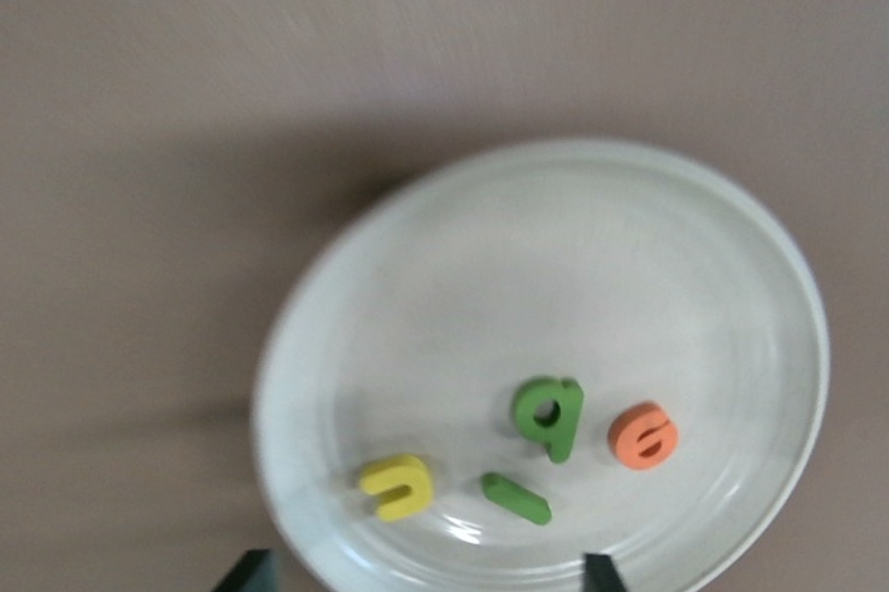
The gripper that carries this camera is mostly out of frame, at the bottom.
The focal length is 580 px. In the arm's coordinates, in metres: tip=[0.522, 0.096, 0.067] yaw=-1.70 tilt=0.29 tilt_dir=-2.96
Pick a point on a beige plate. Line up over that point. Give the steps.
Beige plate: pixel (707, 254)
Where the gripper would land: (426, 452)
Gap right in the picture ≈ 0.099 m
Gap up in the picture ≈ 0.075 m
Picture right, in the arm's axes = (cos(yaw), sin(yaw)) = (cos(-1.70), sin(-1.70)) = (-0.129, -0.992)
Picture up, in the arm's axes = (-sin(yaw), cos(yaw)) = (0.992, -0.129)
Move = gap right * picture right + gap up * picture up = 0.099 * (-0.129, -0.992) + 0.075 * (0.992, -0.129) = (0.062, -0.108) m
New position = tip + move = (0.522, 0.096) + (0.062, -0.108) = (0.584, -0.012) m
Length of the move = sqrt(0.062^2 + (-0.108)^2) = 0.125 m
Lined up already (within 0.02 m)? 0.125 >= 0.02, so no
